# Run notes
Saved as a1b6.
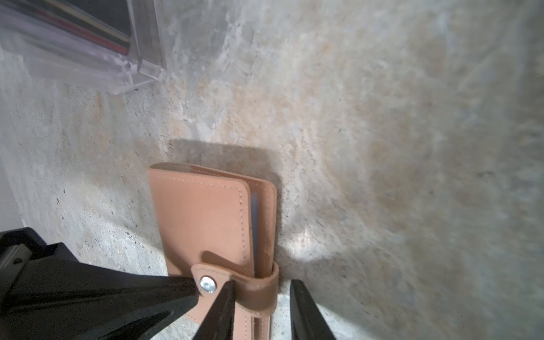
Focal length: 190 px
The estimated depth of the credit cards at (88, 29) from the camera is 7.3 centimetres.
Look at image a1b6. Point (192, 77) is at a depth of 10.3 centimetres.
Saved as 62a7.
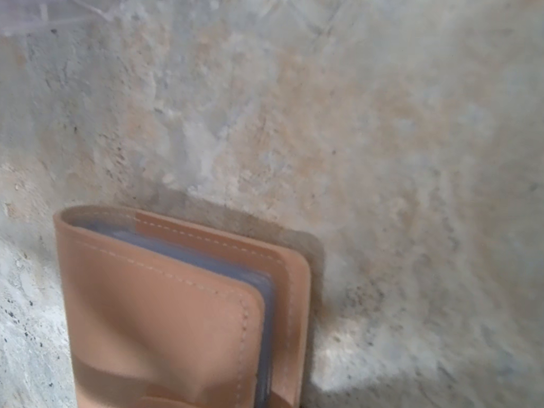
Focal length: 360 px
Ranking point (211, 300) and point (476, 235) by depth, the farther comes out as point (211, 300).
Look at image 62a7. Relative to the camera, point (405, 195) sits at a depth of 7.3 centimetres.
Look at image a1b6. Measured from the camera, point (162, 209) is 11.6 centimetres away.
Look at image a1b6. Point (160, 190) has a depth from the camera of 11.0 centimetres.
